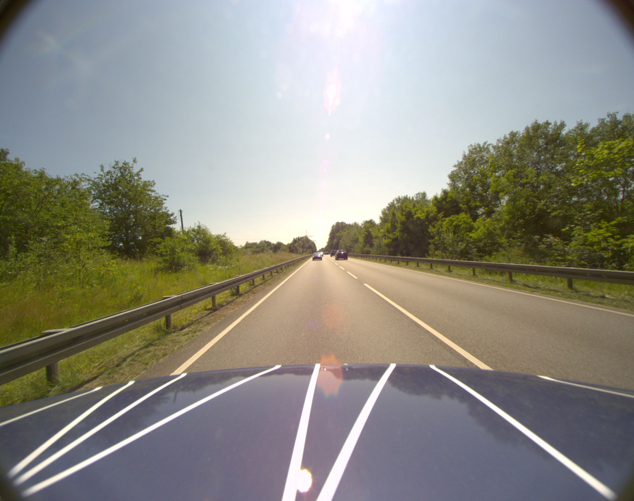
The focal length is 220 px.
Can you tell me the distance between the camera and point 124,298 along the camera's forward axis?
6.77 meters

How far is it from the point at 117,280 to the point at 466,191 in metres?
35.5

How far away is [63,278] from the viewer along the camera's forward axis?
277 inches

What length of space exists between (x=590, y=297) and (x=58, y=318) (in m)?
13.2

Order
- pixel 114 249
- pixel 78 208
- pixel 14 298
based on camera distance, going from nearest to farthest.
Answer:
pixel 14 298 < pixel 78 208 < pixel 114 249

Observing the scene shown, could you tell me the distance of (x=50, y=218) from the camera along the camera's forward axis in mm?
9094

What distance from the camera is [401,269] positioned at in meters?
16.3

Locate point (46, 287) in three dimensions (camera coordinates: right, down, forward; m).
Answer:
(-7.56, 0.97, 6.20)

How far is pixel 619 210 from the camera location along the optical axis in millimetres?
13258

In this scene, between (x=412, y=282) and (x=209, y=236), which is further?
(x=209, y=236)

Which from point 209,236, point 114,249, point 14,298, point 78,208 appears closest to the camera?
point 14,298

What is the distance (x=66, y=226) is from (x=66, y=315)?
6598mm

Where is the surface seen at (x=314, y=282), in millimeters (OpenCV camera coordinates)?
(-210, 1572, 11676)

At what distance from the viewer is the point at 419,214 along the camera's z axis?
25.4 meters

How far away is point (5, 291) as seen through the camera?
5.61 metres

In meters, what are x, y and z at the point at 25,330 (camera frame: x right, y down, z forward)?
(-5.89, 1.56, 4.48)

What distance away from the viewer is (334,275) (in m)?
14.8

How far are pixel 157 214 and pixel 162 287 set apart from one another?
1442 centimetres

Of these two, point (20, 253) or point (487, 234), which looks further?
point (487, 234)

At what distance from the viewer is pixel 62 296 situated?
5849 millimetres

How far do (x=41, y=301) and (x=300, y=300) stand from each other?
6.58m

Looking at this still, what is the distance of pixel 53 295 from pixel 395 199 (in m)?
51.6
